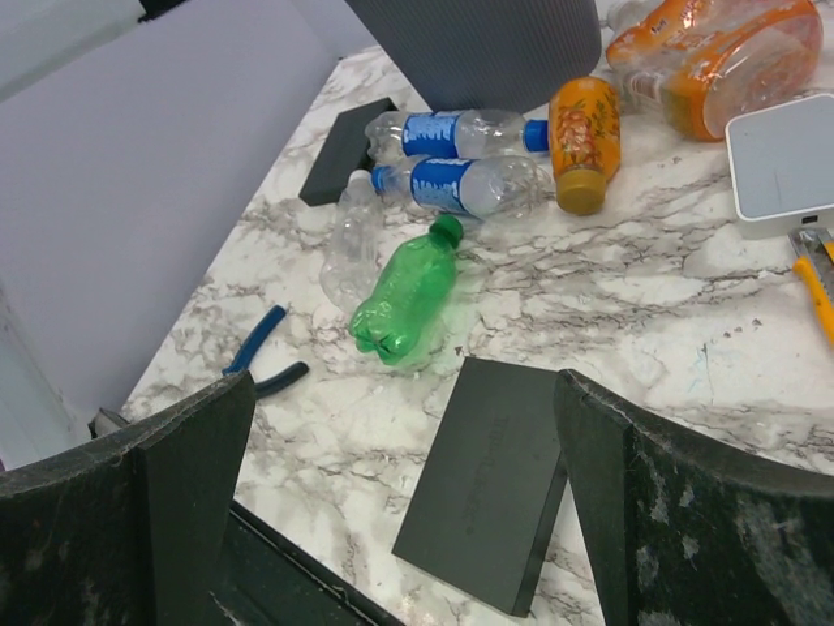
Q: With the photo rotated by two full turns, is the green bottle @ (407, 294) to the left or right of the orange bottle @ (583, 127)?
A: left
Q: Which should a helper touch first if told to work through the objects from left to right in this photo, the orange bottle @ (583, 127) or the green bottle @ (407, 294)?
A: the green bottle
